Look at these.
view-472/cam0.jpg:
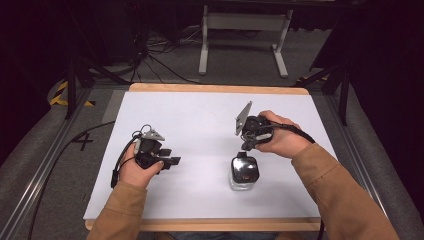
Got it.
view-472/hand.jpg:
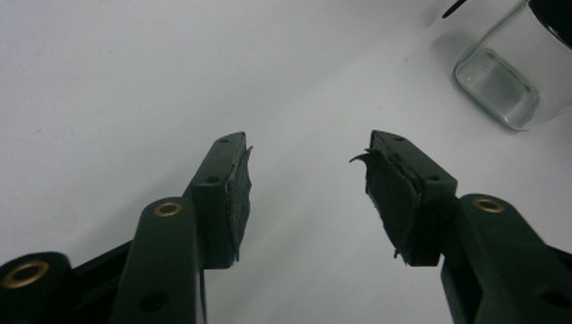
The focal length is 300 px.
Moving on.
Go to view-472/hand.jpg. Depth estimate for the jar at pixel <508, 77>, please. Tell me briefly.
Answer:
The depth of the jar at pixel <508, 77> is 20.9cm.
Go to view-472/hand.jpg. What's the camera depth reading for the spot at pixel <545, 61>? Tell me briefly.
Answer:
Measured from the camera, the spot at pixel <545, 61> is 18.2cm away.
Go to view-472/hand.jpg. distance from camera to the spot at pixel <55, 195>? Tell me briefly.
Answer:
In camera coordinates, the spot at pixel <55, 195> has a depth of 14.4cm.
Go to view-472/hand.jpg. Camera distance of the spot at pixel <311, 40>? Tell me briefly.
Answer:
Measured from the camera, the spot at pixel <311, 40> is 21.9cm away.
